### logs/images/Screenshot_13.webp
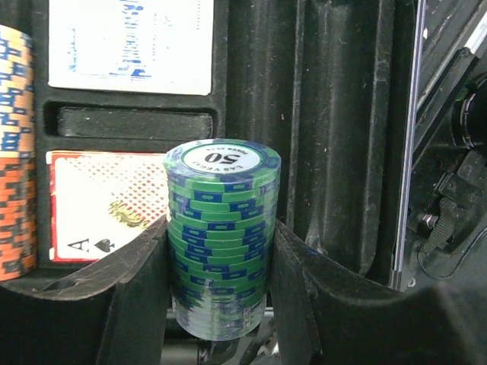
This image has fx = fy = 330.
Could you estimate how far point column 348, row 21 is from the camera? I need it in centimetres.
21.4 centimeters.

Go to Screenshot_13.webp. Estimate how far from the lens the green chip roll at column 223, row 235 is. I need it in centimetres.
10.5 centimeters.

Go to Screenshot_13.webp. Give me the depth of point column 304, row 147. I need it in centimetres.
21.8 centimeters.

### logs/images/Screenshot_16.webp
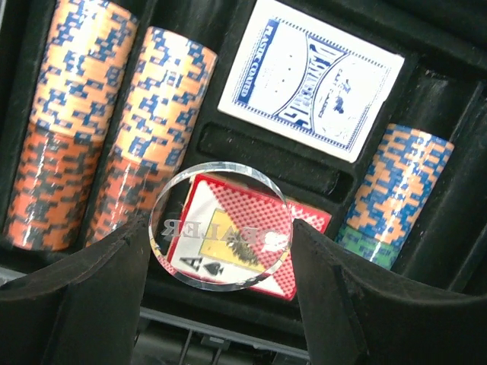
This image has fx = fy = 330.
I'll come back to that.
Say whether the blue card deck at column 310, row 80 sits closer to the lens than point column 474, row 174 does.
Yes.

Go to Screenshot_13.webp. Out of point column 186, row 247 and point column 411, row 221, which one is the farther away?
Point column 411, row 221.

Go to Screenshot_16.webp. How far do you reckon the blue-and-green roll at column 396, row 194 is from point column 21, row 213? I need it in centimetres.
20.9 centimeters.

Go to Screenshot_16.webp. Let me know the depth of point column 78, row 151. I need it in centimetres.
16.9 centimeters.

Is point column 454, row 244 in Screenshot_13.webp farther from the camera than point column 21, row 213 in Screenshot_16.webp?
Yes.

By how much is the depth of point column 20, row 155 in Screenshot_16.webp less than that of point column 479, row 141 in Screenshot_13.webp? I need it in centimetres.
5.3 centimeters.

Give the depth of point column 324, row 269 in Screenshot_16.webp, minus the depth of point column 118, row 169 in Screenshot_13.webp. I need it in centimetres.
-9.0 centimeters.

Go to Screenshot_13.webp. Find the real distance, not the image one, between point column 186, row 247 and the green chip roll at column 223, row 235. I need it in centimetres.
1.5 centimeters.

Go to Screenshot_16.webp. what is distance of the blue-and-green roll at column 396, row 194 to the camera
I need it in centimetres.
19.5 centimeters.

